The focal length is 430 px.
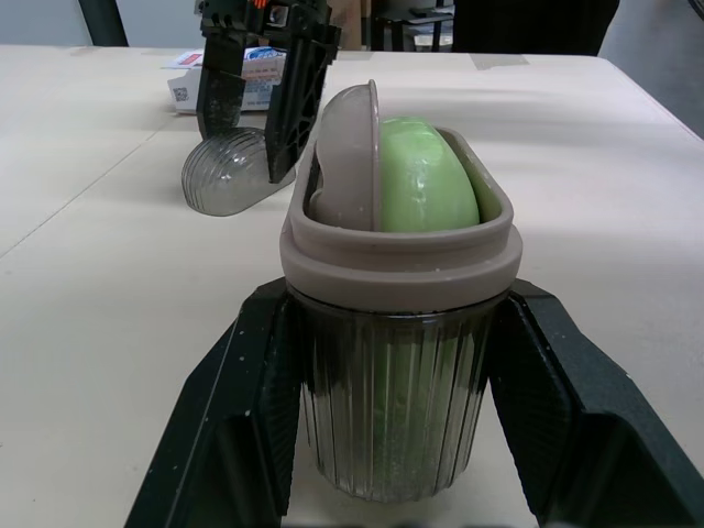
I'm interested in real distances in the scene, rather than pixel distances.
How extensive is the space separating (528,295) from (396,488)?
4.9 cm

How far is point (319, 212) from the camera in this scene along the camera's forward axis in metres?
0.077

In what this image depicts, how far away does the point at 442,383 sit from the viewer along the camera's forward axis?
7.4 cm

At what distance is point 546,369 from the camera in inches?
2.52

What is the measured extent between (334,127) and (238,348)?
4.2 cm

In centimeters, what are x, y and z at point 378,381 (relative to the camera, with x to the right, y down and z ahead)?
(0.4, 1.8, 6.6)

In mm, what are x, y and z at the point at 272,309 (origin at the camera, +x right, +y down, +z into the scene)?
(-14, 8, 74)

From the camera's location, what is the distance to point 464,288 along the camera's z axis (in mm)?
67

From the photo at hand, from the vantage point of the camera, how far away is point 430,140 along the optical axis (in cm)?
8.1

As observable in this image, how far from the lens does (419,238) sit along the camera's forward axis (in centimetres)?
6.4

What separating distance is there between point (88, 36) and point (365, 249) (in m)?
1.042

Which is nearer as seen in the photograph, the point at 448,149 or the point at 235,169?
the point at 448,149

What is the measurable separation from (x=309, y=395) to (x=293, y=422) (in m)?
0.010

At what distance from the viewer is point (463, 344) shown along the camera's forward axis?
7.2 centimetres

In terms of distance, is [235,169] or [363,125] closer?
[363,125]

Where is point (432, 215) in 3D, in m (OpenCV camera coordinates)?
(0.013, -0.008, 0.073)

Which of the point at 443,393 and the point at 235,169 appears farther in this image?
the point at 235,169

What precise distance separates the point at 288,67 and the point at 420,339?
16.0cm

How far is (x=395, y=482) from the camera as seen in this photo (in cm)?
8.9

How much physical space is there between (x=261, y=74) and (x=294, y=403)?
301 millimetres

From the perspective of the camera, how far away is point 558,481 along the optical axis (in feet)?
0.211
